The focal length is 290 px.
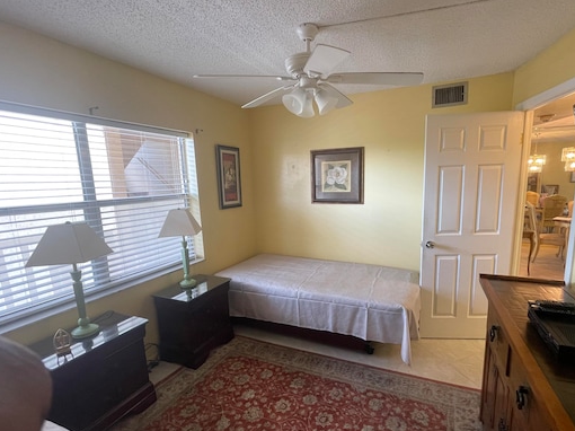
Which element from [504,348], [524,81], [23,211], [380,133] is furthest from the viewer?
[380,133]

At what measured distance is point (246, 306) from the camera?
9.14 feet

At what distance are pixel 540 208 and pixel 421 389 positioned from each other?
17.6 ft

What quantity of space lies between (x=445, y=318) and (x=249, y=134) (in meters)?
2.93

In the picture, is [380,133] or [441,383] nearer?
[441,383]

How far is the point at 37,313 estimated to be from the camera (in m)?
1.86

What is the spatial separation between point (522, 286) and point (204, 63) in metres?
2.58

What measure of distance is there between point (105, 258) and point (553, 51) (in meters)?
3.45

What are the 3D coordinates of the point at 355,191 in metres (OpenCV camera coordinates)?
(0.77, -0.26, 3.16)

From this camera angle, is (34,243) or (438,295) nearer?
(34,243)

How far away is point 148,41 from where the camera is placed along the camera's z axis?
196 cm

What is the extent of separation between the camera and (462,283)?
96.0 inches

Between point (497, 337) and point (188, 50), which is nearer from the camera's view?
point (497, 337)

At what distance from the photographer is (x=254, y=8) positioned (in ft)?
5.22

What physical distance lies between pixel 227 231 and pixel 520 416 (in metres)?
2.85

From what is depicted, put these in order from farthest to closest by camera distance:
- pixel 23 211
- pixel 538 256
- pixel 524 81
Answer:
pixel 538 256, pixel 524 81, pixel 23 211

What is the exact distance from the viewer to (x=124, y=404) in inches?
72.2

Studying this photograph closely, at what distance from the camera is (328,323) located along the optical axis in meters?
2.41

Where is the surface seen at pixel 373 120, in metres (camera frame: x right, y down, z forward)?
(0.91, -0.98, 3.00)

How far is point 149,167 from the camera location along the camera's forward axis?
2.58m

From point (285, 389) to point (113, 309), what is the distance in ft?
4.51

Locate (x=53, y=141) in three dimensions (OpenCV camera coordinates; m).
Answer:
(-1.44, -0.45, 1.98)

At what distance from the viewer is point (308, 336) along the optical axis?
8.48ft
